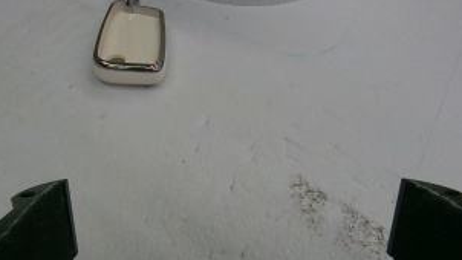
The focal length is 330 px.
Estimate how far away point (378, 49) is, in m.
0.220
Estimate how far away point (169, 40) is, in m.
0.214
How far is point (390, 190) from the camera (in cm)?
16.1
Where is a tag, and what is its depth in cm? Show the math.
Location: (132, 40)
Edges: (97, 42), (164, 42)
Size in pixels = 164 - 97 = 67 px
Real size ≈ 3.8 cm
Depth = focal length · real size / size in pixels = 330 · 3.8 / 67 = 18.7 cm
